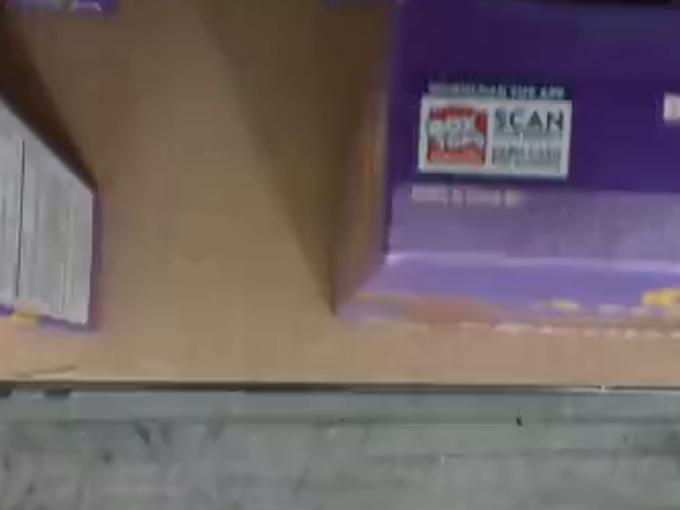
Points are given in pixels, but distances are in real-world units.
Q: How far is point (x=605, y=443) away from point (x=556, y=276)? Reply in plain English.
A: My estimate is 273 mm.
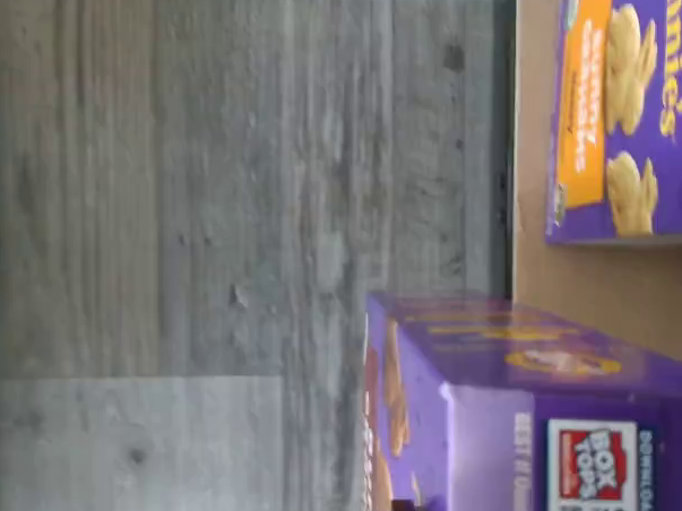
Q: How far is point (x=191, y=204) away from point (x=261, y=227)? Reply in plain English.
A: My estimate is 48 mm.
